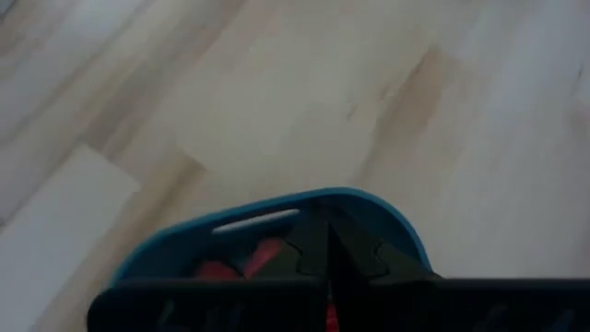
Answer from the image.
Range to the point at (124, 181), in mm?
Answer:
About 158 mm.
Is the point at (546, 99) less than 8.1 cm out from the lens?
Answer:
No.
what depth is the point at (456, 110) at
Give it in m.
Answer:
About 0.177 m.
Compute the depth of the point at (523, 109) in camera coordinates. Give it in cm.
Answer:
About 17.9 cm.
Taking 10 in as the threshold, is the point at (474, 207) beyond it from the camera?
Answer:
No.
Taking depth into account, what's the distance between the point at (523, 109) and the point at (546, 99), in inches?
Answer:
About 0.7 in.
